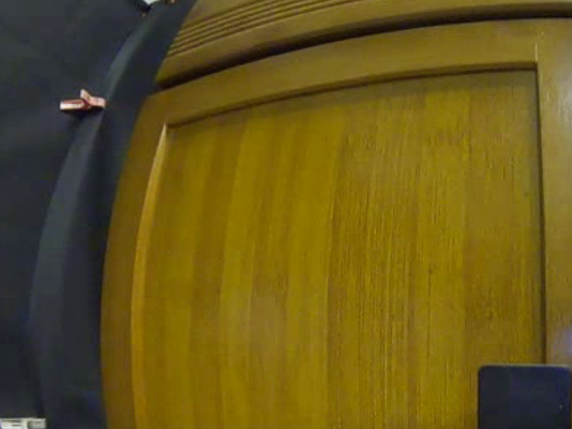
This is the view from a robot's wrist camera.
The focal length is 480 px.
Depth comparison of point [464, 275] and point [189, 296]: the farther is point [189, 296].
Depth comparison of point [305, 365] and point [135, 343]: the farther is point [135, 343].
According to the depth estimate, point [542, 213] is seven inches from the camera.
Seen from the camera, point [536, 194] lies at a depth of seven inches.
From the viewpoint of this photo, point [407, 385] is seven inches away.
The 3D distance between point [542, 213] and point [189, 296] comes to seven inches.
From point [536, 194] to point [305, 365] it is five inches.
